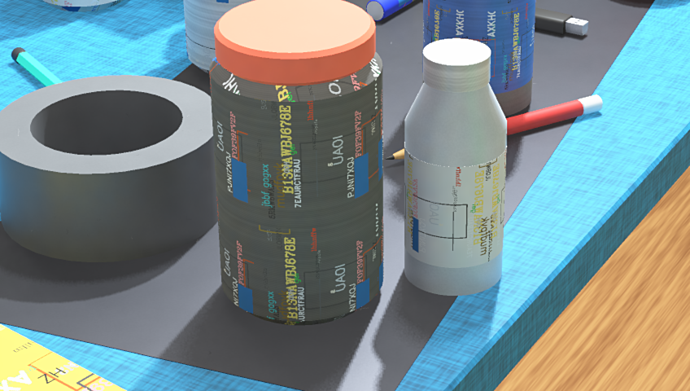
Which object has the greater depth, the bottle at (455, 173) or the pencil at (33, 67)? The pencil
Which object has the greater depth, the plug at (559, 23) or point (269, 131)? The plug at (559, 23)
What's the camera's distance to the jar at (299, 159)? 71.1 centimeters
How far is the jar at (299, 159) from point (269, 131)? 1.7 centimeters
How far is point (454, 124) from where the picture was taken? 74.0 centimeters
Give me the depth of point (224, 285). 76.8 centimeters
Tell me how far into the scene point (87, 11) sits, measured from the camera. 110.1 centimeters
